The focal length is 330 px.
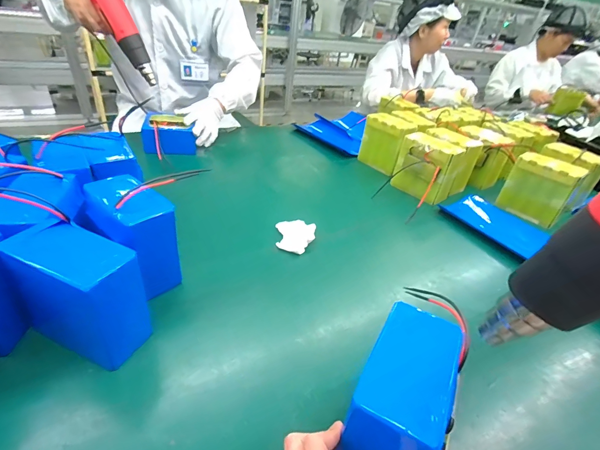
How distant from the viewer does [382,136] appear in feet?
3.255

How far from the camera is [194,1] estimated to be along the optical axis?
104.5 cm

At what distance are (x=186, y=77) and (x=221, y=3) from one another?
0.814ft

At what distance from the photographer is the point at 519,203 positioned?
89.0 cm

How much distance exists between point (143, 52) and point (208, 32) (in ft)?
0.834

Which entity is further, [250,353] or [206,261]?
[206,261]

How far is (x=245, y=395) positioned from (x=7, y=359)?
0.303 meters

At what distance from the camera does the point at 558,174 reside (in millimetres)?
804

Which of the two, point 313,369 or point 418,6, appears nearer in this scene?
point 313,369

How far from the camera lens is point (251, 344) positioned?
47.6 cm

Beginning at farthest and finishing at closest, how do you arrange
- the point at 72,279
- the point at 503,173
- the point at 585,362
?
1. the point at 503,173
2. the point at 585,362
3. the point at 72,279

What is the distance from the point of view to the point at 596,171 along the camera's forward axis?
2.925 feet

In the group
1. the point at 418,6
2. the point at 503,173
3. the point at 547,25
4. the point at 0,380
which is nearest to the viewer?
the point at 0,380

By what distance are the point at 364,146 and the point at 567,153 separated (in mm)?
531

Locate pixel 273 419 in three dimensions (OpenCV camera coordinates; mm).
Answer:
(-32, 230, 384)

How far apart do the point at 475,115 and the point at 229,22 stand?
2.838 ft

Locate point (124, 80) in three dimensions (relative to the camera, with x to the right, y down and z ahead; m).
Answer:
(-0.589, -0.481, 1.124)

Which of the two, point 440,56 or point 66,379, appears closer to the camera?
point 66,379

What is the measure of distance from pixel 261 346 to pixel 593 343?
522mm

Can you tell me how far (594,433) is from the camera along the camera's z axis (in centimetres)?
42.4

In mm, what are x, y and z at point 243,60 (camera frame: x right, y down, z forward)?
(-187, -538, 1111)

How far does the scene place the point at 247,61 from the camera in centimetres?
111.0

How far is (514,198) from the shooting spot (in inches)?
35.30
